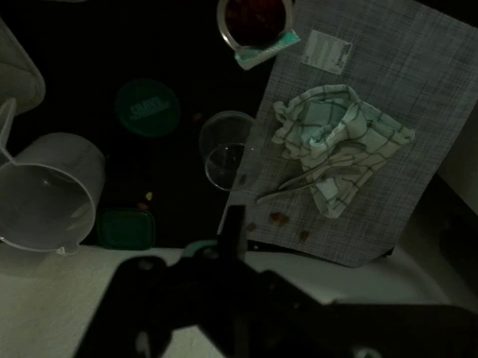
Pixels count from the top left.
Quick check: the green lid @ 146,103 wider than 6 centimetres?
yep
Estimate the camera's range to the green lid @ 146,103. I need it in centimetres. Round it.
50 centimetres
